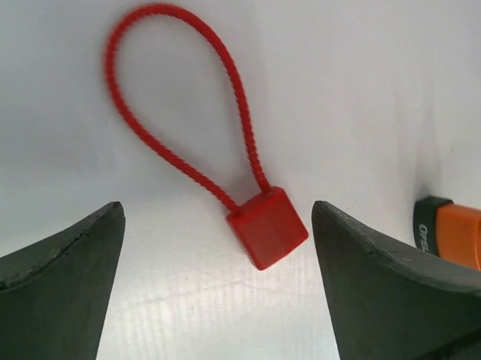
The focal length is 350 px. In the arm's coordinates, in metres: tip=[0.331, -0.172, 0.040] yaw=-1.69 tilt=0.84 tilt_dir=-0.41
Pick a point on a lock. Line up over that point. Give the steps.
Lock: at (459, 233)
Spot straight below the gripper: (200, 196)
Error right in the picture: about 0.148 m
Error up in the picture: about -0.026 m
Picture right, in the arm's axes = (cos(yaw), sin(yaw)) = (cos(-1.69), sin(-1.69)) = (-0.119, -0.993)
Picture up, in the arm's axes = (-sin(yaw), cos(yaw)) = (0.993, -0.119)
Move = error right * picture right + error up * picture up = 0.148 * (-0.119, -0.993) + (-0.026) * (0.993, -0.119) = (-0.043, -0.144) m
Target = tip + move = (0.331, -0.172) + (-0.043, -0.144) = (0.288, -0.316) m
Distance to move = sqrt((-0.043)^2 + (-0.144)^2) = 0.150 m
Lined up already (within 0.02 m)? 0.150 >= 0.02, so no
